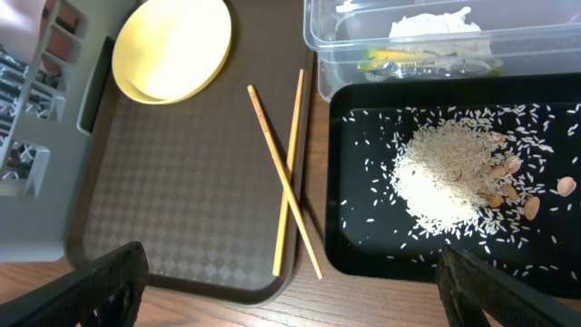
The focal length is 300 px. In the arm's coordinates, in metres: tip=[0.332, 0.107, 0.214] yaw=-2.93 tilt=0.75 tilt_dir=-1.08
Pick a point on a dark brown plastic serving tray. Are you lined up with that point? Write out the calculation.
Dark brown plastic serving tray: pixel (364, 243)
Where the gripper would land if lowered vertically: (341, 257)
Gap right in the image ~ 0.023 m
Gap up in the image ~ 0.013 m
Image right, in the arm's axes = (cos(yaw), sin(yaw)) = (cos(-2.93), sin(-2.93)) = (-0.978, -0.210)
Image up, in the arm's axes = (-sin(yaw), cos(yaw)) = (0.210, -0.978)
Move = gap right * image right + gap up * image up = 0.023 * (-0.978, -0.210) + 0.013 * (0.210, -0.978) = (-0.020, -0.018) m
Goal = tip + move = (0.332, 0.107) + (-0.020, -0.018) = (0.312, 0.089) m
Distance to move = sqrt((-0.020)**2 + (-0.018)**2) = 0.027 m
Lined up (within 0.02 m)? 0.027 >= 0.02, so no
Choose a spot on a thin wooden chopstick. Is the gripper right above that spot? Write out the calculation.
Thin wooden chopstick: pixel (279, 164)
Where the gripper would land if lowered vertically: (341, 257)
Gap right in the image ~ -0.065 m
Gap up in the image ~ 0.098 m
Image right, in the arm's axes = (cos(yaw), sin(yaw)) = (cos(-2.93), sin(-2.93)) = (-0.978, -0.210)
Image up, in the arm's axes = (-sin(yaw), cos(yaw)) = (0.210, -0.978)
Move = gap right * image right + gap up * image up = -0.065 * (-0.978, -0.210) + 0.098 * (0.210, -0.978) = (0.084, -0.082) m
Goal = tip + move = (0.332, 0.107) + (0.084, -0.082) = (0.416, 0.025) m
Distance to move = sqrt(0.084**2 + (-0.082)**2) = 0.117 m
Lined up (within 0.02 m)? 0.117 >= 0.02, so no
